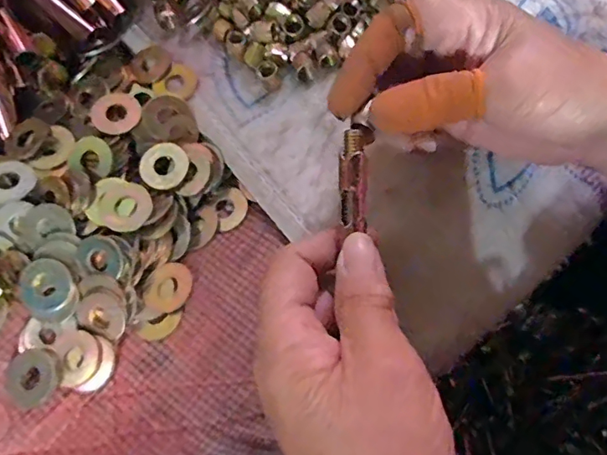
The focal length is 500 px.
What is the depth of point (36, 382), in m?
0.228
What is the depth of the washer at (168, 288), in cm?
24.5
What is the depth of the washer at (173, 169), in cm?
25.9
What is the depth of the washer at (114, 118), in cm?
26.6
